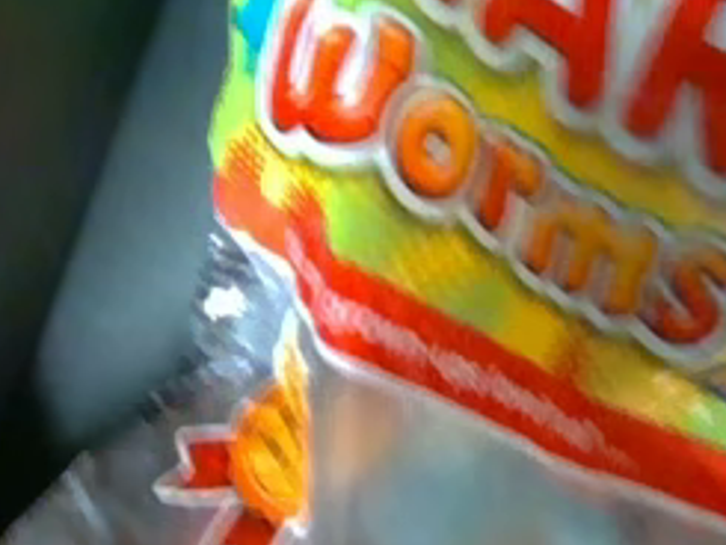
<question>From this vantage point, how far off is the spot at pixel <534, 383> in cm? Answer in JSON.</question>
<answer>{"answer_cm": 10.1}</answer>
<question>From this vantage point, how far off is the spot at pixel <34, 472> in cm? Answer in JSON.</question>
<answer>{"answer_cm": 12.2}</answer>
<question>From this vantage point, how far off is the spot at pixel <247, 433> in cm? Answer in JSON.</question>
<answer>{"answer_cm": 10.9}</answer>
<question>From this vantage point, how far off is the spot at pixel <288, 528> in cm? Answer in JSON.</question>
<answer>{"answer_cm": 10.7}</answer>
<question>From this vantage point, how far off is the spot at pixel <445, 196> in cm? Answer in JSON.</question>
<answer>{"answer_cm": 9.7}</answer>
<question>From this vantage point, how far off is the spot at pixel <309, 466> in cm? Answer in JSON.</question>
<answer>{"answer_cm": 10.6}</answer>
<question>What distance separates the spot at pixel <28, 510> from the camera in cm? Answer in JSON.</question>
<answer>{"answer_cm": 11.9}</answer>
